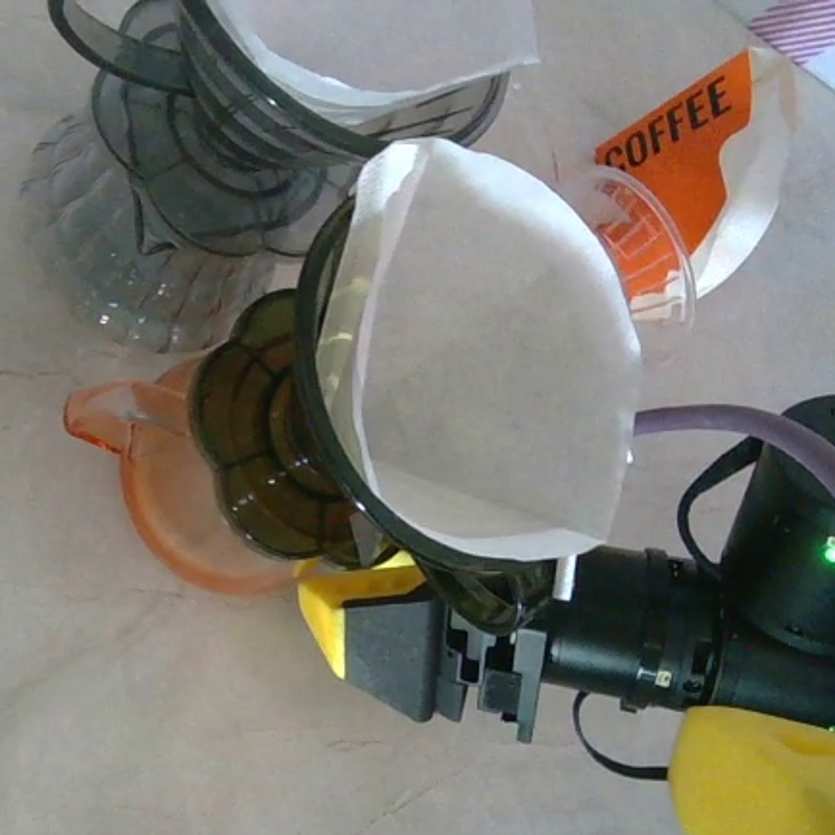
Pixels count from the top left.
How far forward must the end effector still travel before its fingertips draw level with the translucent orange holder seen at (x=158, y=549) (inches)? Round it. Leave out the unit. 8
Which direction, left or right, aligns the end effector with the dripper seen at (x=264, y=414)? left
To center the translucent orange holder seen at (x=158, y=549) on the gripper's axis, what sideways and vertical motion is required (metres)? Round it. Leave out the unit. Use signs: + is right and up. [-0.06, -0.09]
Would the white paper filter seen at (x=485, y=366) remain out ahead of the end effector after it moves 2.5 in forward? Yes.
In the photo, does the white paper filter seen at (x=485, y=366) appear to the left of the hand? No.
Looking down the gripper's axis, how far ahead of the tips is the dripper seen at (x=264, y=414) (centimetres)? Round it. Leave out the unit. 15
